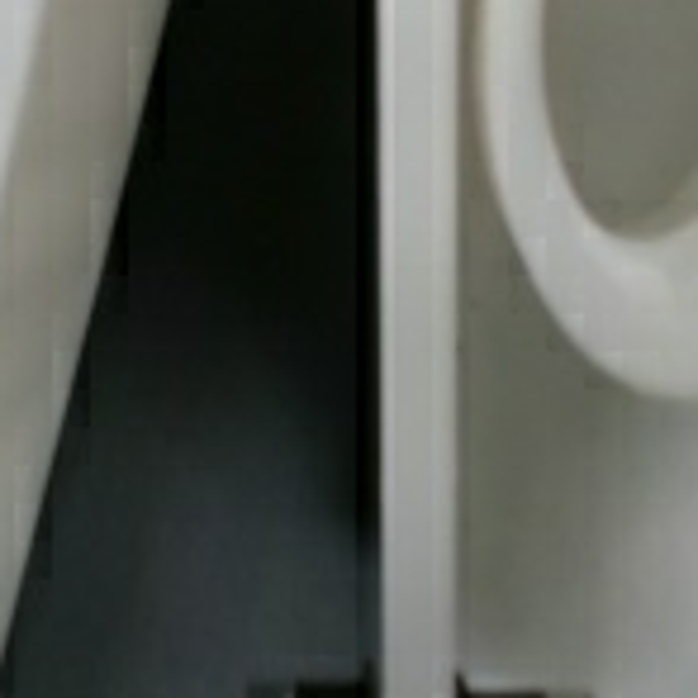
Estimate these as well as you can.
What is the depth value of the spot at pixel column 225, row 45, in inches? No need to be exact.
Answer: It's 4 inches away.
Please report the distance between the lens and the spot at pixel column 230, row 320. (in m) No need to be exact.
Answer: 0.11 meters, roughly.
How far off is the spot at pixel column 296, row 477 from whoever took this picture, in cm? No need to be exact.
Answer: The spot at pixel column 296, row 477 sits about 11 centimeters away.
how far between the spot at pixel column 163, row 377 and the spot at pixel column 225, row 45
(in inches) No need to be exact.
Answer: Just about 1 inch.
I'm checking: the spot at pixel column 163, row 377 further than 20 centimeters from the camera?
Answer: no
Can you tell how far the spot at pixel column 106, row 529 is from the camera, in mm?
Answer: It's roughly 119 millimeters from the lens.
